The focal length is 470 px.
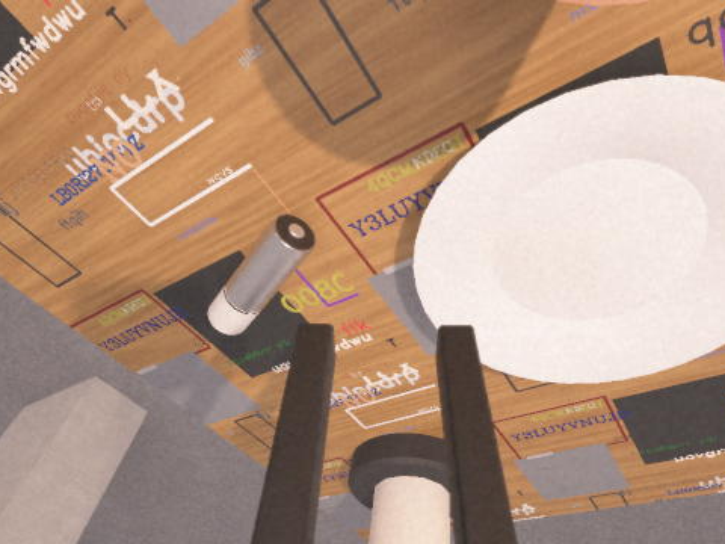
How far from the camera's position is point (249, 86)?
17.6 centimetres

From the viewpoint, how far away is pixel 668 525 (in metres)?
2.206

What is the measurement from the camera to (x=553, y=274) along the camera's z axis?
0.207 metres

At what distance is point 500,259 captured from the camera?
0.675 feet

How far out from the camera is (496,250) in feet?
0.666

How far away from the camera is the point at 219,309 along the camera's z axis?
0.229 metres

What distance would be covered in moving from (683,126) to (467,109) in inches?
2.79

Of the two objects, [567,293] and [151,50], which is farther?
[567,293]

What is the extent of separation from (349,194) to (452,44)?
7.0 cm

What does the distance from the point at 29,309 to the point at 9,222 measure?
1822 mm

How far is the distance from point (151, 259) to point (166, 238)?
0.060 ft

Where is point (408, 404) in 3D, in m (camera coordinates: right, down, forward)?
(0.029, 0.082, 0.292)

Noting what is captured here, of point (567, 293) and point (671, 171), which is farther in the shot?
point (567, 293)

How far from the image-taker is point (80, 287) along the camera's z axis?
26.0 centimetres

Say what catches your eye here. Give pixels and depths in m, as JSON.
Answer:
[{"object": "plate", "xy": [624, 228], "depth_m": 0.188}, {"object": "battery", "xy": [262, 274], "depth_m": 0.207}]

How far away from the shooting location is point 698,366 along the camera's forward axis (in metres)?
0.238

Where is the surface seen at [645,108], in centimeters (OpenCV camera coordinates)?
(9.1, -5.3, 14.8)

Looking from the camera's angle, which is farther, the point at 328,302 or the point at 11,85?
the point at 328,302
